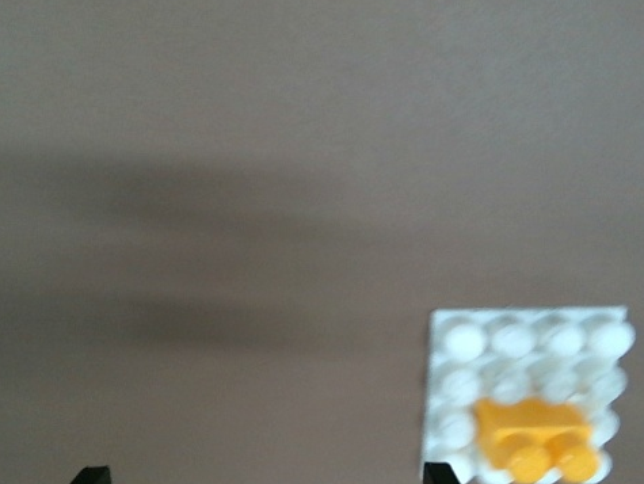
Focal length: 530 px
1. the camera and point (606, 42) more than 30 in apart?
No
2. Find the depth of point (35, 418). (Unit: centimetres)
34.9 cm
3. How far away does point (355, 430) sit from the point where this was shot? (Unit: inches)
14.3 in
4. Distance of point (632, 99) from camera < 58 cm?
Yes
